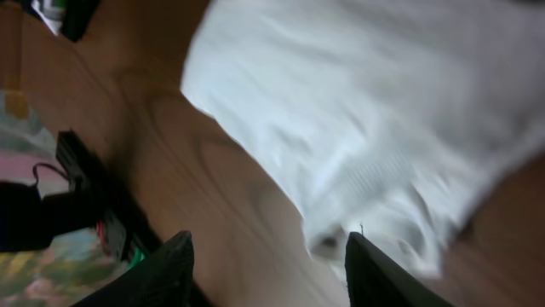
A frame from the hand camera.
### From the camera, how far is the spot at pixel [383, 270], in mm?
68 millimeters.

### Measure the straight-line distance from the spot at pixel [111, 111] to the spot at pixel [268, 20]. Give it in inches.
13.0 inches.

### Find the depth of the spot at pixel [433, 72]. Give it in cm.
17.5 centimeters.

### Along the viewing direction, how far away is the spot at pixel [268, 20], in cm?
23.0 centimeters.

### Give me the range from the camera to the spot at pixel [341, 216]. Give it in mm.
188 millimeters.

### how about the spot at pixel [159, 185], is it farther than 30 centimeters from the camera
Yep.

